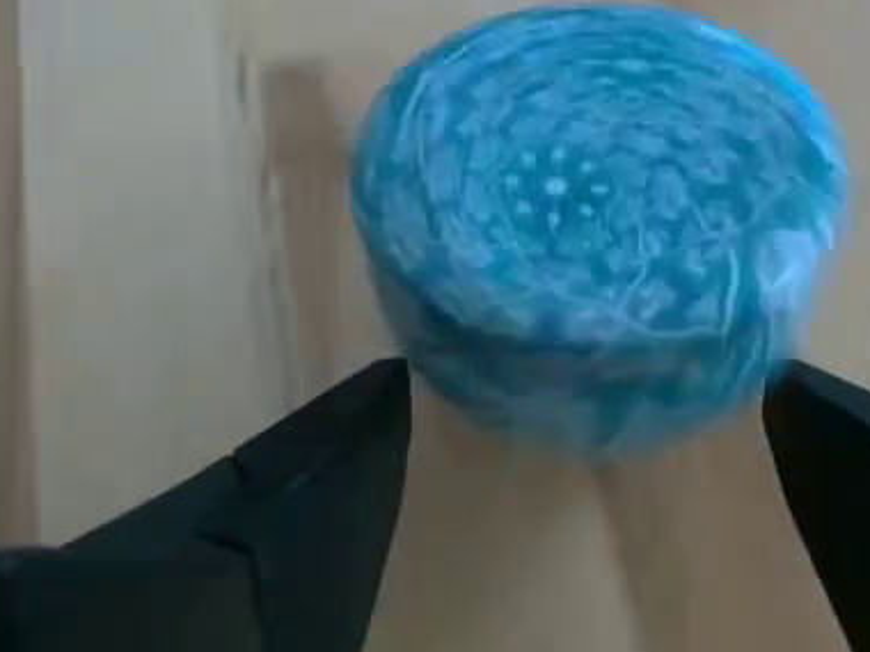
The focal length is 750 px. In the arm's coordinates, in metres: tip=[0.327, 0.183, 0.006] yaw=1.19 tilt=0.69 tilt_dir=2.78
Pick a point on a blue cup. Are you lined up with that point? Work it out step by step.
Blue cup: at (598, 225)
Spot straight below the gripper: (603, 390)
Error right in the image ≈ -0.002 m
Error up in the image ≈ 0.013 m
Image right, in the arm's axes = (cos(yaw), sin(yaw)) = (cos(1.19), sin(1.19)) = (0.372, 0.928)
Image up, in the arm's axes = (-sin(yaw), cos(yaw)) = (-0.928, 0.372)
Move = error right × image right + error up × image up = -0.002 × (0.372, 0.928) + 0.013 × (-0.928, 0.372) = (-0.013, 0.003) m
New position = tip + move = (0.327, 0.183) + (-0.013, 0.003) = (0.314, 0.186) m
Length of the move = √((-0.013)² + 0.003²) = 0.013 m
Lined up (within 0.02 m)? 0.013 < 0.02, so yes
